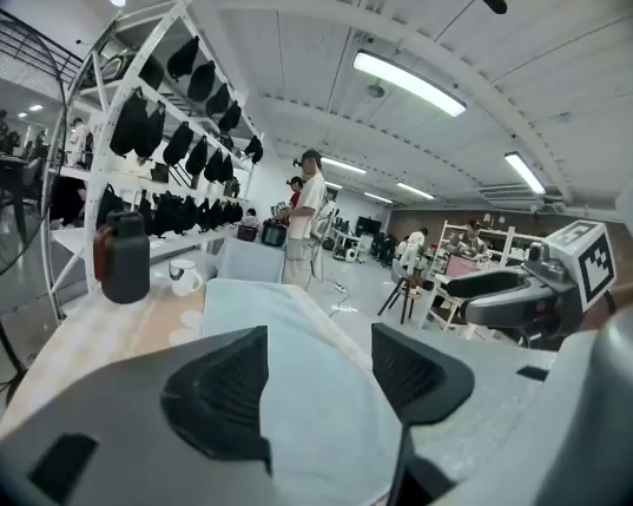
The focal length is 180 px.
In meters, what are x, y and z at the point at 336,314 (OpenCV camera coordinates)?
(0.241, 0.752, 2.118)

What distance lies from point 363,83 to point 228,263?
2738mm

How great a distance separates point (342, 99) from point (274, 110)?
1.295 metres

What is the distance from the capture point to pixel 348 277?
3708 millimetres

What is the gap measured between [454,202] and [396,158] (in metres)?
2.543

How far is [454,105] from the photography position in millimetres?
1127

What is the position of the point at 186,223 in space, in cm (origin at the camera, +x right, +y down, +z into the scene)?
(-88.9, -18.7, 105.7)

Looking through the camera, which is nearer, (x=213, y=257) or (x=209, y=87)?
(x=209, y=87)

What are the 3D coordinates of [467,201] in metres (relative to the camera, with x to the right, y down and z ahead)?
(4.403, -1.441, 4.084)

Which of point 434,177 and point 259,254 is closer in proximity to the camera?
point 259,254

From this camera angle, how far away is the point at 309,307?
2.029 feet

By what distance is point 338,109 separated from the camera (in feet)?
7.935

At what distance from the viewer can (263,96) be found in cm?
239.8

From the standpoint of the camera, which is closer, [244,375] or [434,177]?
[244,375]

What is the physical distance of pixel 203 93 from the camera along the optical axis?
70.4cm

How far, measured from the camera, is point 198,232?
135.6 cm

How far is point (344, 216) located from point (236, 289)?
5.282m

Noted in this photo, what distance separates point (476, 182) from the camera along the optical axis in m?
3.050

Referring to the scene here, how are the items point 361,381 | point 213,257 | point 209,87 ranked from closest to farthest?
point 361,381
point 209,87
point 213,257

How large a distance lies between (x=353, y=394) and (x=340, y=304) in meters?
2.156

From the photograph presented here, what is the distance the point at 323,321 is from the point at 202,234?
1379mm

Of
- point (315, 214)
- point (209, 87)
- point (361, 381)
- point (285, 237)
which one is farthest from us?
point (285, 237)

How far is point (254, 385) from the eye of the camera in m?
0.078
